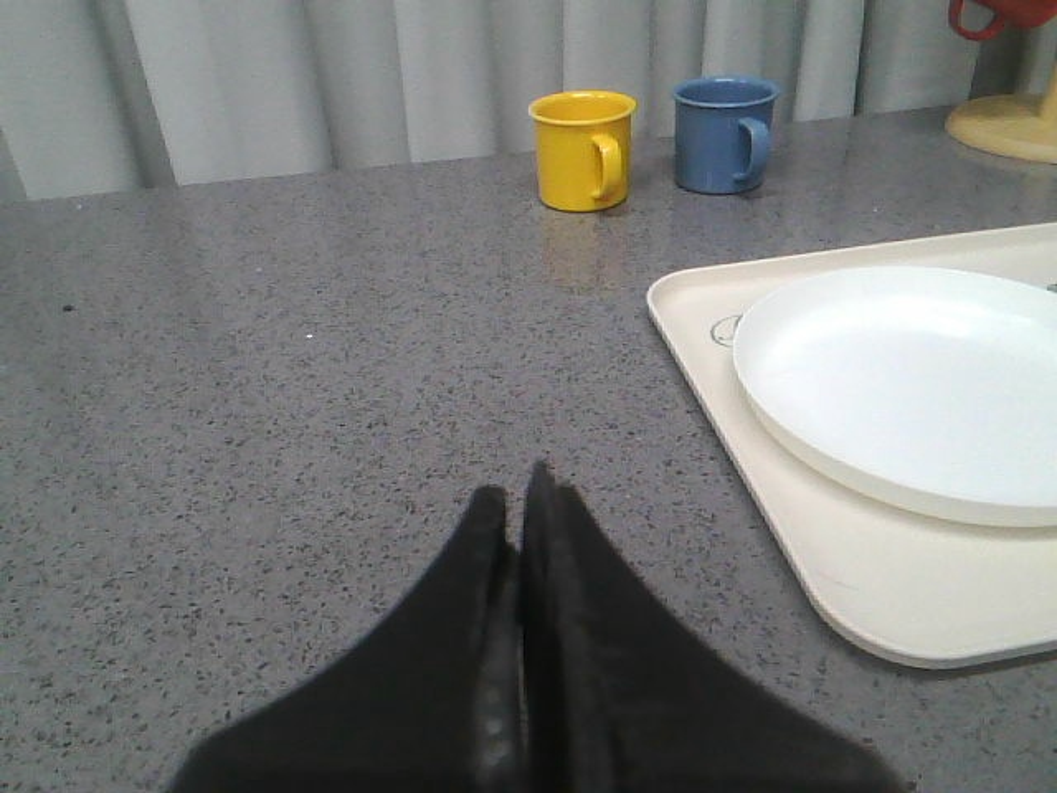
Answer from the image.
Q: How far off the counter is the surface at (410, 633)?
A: Roughly 165 mm
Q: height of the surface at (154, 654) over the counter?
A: Roughly 0 mm
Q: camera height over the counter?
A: Roughly 226 mm
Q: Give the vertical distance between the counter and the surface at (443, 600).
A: Roughly 162 mm
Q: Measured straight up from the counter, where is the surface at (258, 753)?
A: Roughly 175 mm
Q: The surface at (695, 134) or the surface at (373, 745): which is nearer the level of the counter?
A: The surface at (695, 134)
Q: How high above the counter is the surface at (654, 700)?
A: Roughly 169 mm
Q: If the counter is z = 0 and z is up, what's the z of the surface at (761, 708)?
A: Roughly 168 mm
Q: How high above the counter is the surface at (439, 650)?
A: Roughly 166 mm
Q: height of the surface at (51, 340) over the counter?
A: Roughly 0 mm
